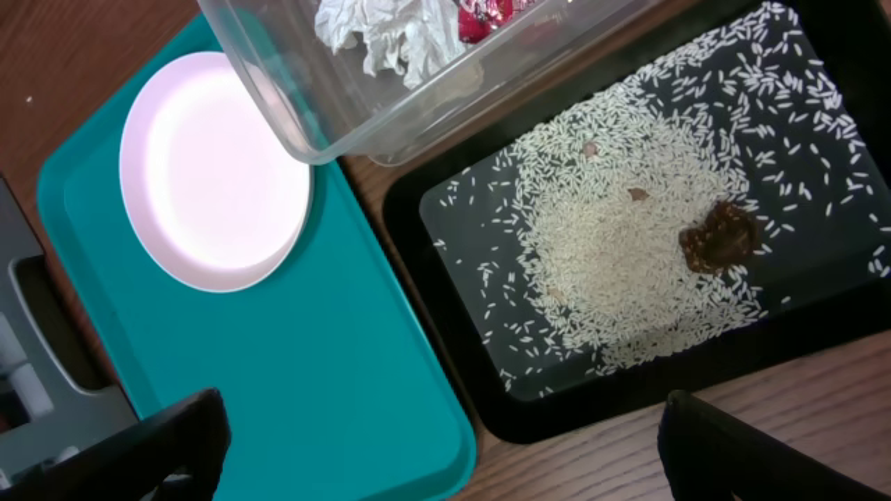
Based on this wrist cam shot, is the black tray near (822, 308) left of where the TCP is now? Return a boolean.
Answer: false
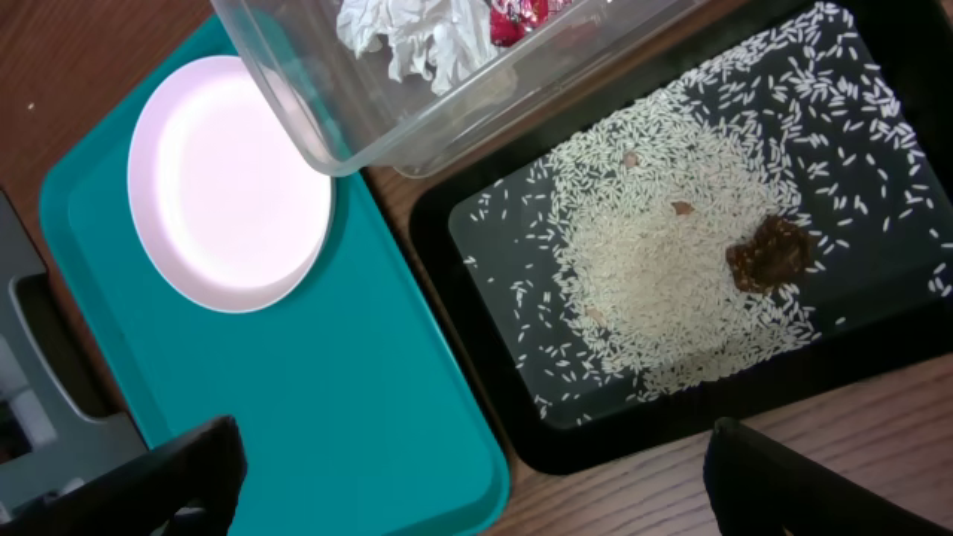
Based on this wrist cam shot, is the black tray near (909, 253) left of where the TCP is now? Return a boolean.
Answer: false
